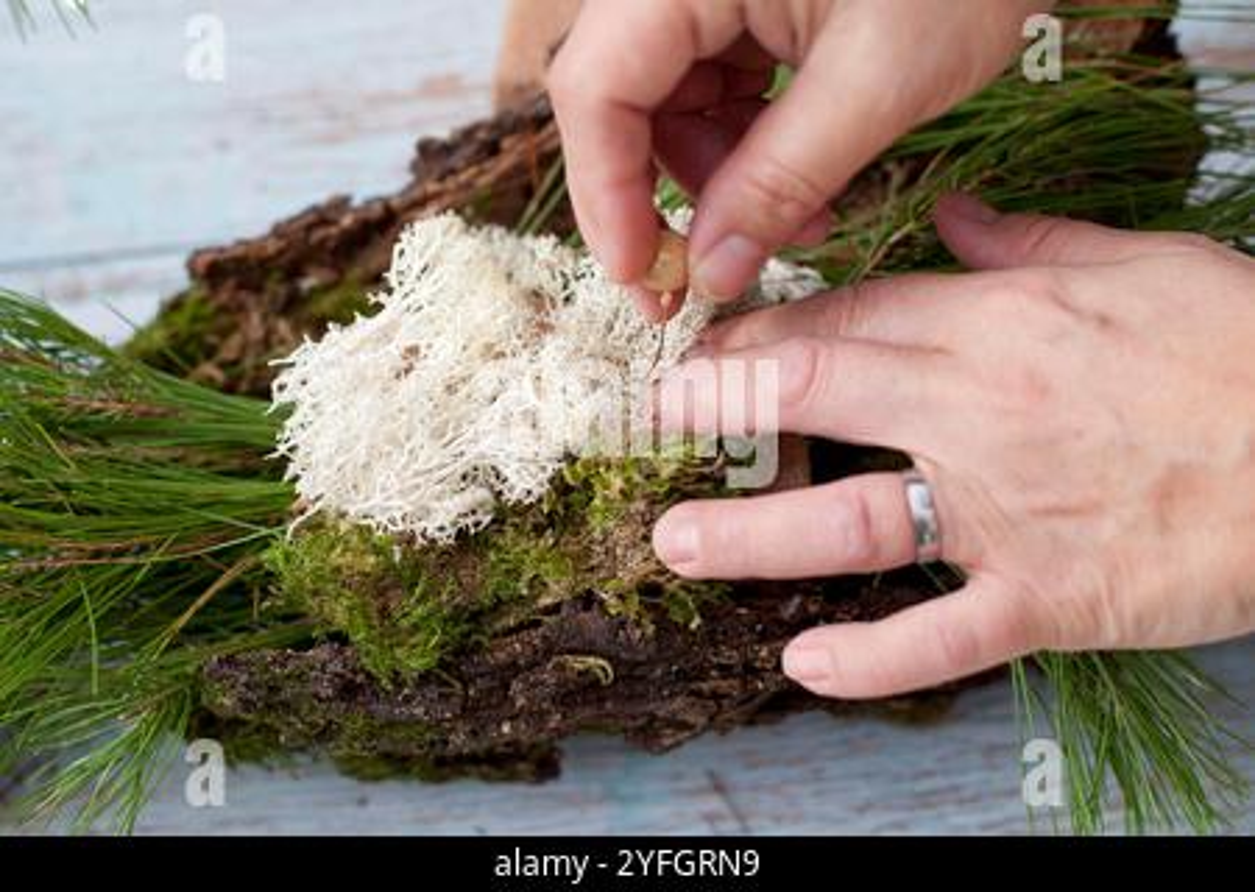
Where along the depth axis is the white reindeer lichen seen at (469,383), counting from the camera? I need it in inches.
18.5
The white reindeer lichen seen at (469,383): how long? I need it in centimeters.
12.5
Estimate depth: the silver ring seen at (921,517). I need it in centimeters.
43.8
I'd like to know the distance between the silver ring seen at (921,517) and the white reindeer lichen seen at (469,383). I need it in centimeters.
11.0
